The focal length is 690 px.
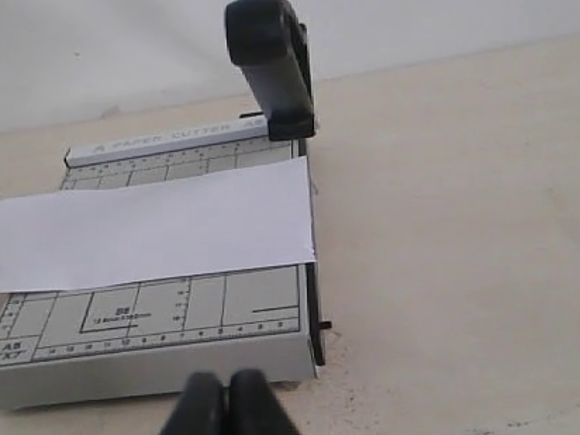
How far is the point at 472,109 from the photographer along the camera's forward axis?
56.3cm

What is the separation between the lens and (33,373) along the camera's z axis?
35.1 centimetres

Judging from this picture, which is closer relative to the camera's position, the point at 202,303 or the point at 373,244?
the point at 202,303

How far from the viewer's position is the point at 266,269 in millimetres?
377

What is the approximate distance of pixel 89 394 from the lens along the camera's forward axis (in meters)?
0.361

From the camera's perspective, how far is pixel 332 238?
1.494 ft

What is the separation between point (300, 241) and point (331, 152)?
0.175m

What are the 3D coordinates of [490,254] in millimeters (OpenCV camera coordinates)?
(116, 21, 417)

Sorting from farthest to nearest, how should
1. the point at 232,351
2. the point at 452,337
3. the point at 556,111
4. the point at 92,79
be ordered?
the point at 92,79 > the point at 556,111 > the point at 452,337 > the point at 232,351

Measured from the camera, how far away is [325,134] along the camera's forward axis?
0.573m

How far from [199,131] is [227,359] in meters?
0.221

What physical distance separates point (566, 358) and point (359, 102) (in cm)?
32.2

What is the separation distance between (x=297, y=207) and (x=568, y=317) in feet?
0.507

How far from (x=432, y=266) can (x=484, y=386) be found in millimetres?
92

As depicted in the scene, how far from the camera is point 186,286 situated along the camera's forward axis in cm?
37.7

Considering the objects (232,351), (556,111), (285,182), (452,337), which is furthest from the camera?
(556,111)

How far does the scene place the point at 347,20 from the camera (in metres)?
0.624

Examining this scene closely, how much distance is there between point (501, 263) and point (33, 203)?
12.21 inches

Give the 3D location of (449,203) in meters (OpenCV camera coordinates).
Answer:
(0.103, -0.009, 0.465)

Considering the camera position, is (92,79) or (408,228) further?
(92,79)

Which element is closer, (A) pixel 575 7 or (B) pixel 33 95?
(A) pixel 575 7

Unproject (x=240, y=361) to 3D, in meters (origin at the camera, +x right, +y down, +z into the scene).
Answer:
(-0.025, 0.072, 0.345)

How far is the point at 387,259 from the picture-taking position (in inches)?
16.88
